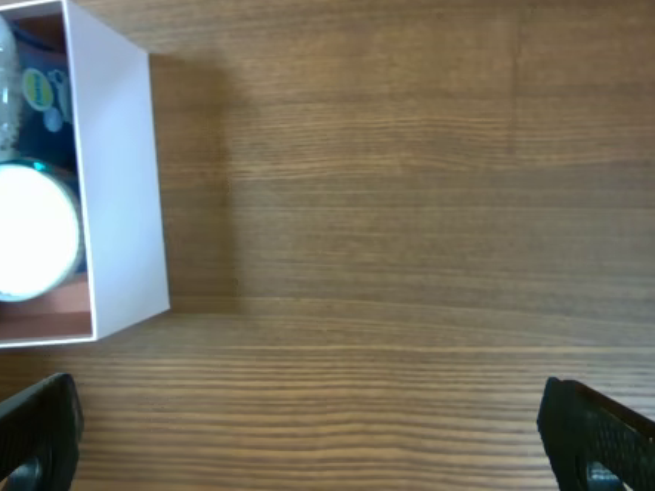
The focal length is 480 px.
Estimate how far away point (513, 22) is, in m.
0.317
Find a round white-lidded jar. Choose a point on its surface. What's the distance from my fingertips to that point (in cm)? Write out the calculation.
Where the fingertips would meet: at (321, 399), depth ≈ 9.5 cm
Round white-lidded jar: at (17, 212), depth ≈ 27.9 cm
Ahead = object depth − fingertip depth = 27.9 − 9.5 = 18.4 cm
Right of the fingertips ≈ -17.9 cm
Down from the fingertips ≈ -4.1 cm
Total distance = √(ahead² + right² + down²) = √(18.4² + (-17.9)² + (-4.1)²) = 26.0 cm
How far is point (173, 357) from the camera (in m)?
0.354
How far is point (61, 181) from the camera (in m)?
0.282
